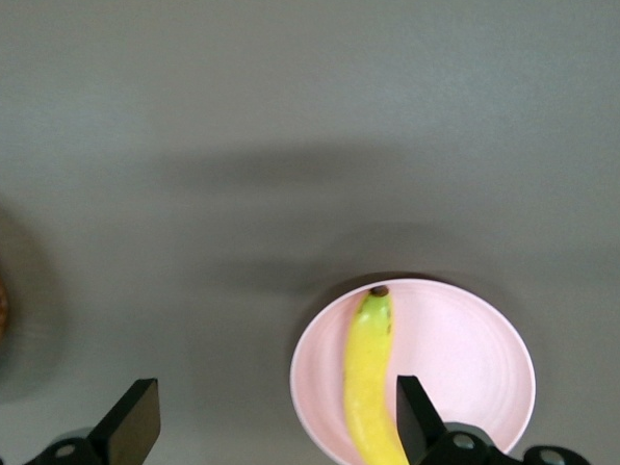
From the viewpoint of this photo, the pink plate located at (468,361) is 341 mm away.
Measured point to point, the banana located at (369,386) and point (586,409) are 188 mm apart.
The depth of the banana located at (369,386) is 327 mm.
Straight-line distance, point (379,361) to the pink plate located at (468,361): 82 mm.
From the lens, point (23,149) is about 360 mm away.
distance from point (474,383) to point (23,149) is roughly 452 mm
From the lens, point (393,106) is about 305 mm away.
